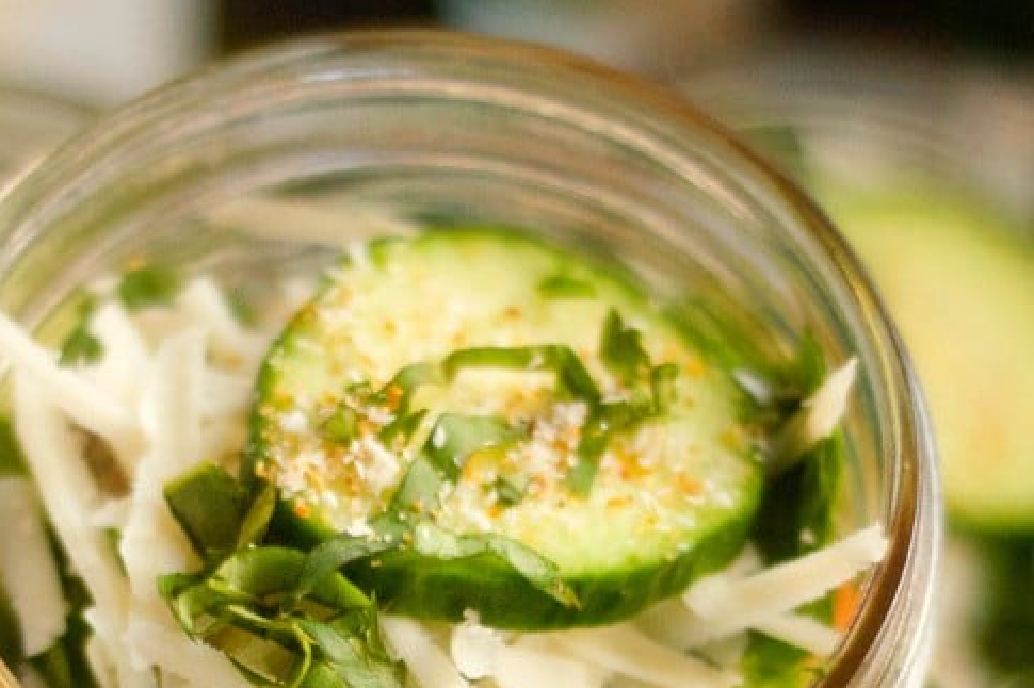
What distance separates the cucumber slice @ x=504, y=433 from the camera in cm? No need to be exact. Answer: 24 centimetres
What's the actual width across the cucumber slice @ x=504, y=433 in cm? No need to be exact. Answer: 4 centimetres
